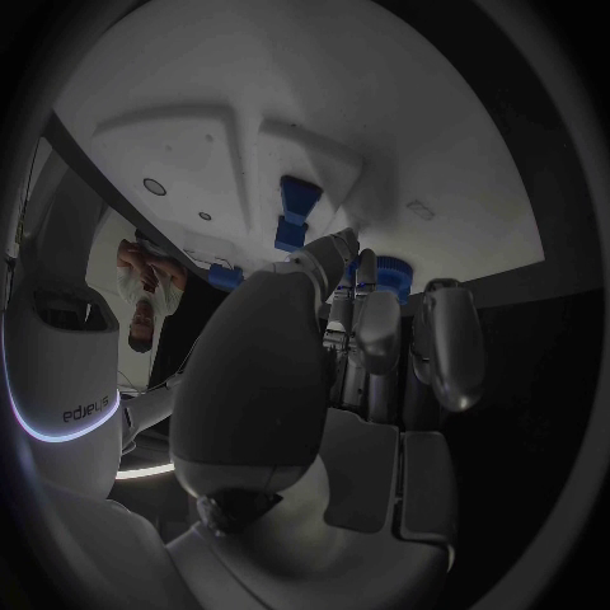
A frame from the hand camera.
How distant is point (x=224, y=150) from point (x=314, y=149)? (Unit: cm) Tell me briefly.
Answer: ~4.6 cm
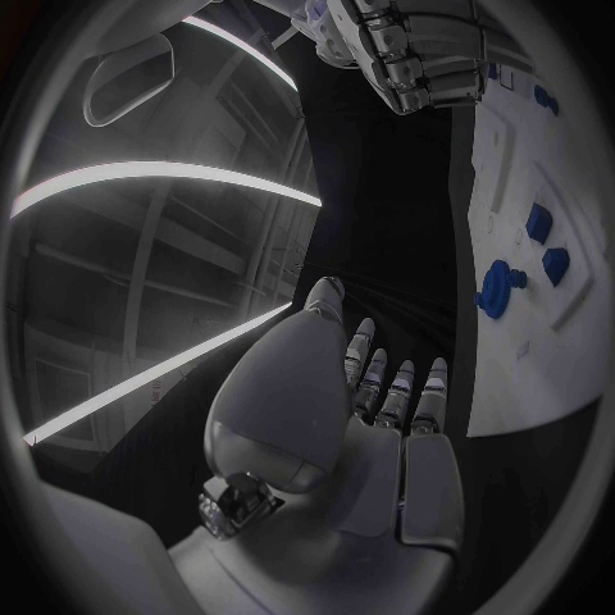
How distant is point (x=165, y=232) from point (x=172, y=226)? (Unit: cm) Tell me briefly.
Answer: ~9.6 cm
